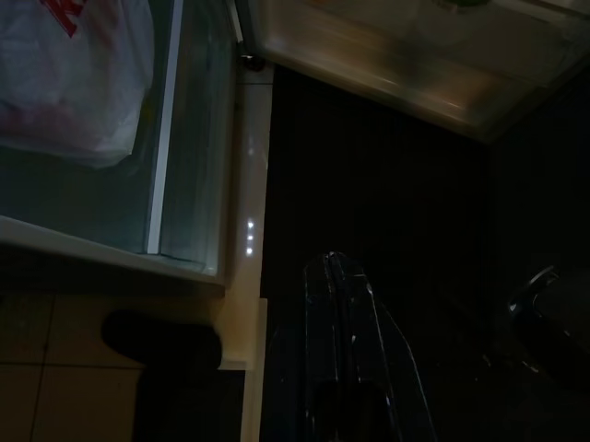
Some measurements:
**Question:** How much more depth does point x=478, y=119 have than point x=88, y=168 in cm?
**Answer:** That's about 24.6 centimetres.

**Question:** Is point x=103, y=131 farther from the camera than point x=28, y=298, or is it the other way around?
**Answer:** Point x=28, y=298 is deeper.

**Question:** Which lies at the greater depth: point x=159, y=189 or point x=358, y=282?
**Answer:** Looks like point x=159, y=189.

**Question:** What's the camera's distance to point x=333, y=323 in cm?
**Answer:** I'd estimate 7.6 centimetres.

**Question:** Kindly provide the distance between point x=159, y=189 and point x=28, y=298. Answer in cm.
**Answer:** The distance is about 44.2 centimetres.

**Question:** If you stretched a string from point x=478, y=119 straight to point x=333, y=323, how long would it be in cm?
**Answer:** Just about 66.6 centimetres.

